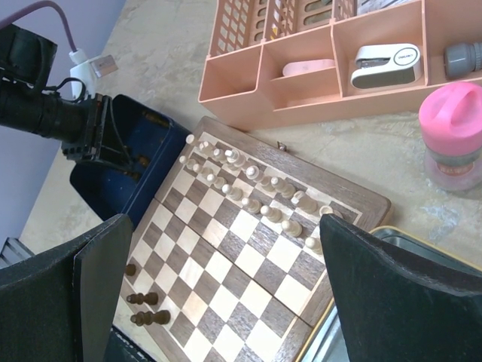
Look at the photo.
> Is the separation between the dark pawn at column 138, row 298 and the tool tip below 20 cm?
no
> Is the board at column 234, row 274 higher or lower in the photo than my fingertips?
lower
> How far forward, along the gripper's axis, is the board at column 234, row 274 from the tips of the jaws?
7.4 cm
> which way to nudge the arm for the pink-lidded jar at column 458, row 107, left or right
right
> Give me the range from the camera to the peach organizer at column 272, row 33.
40.4 cm
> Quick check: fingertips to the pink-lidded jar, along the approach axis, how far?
8.4 cm
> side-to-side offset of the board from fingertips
right: 0.9 cm
